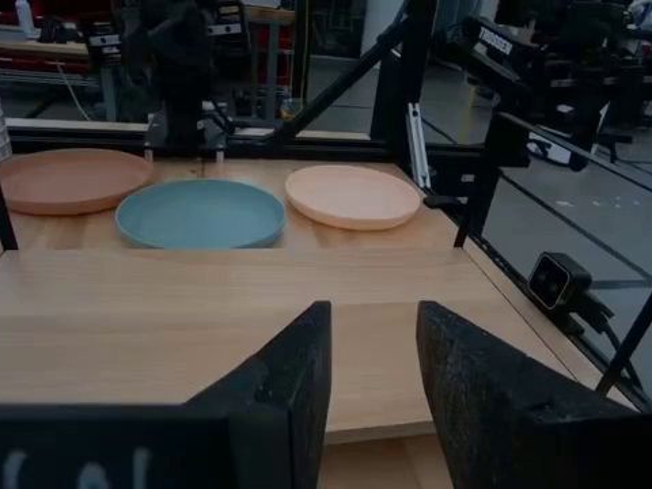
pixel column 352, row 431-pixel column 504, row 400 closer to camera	pixel column 504, row 400
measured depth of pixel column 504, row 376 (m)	0.066
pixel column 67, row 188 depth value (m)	0.553
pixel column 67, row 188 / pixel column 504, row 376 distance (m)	0.605
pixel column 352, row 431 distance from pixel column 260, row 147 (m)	0.554
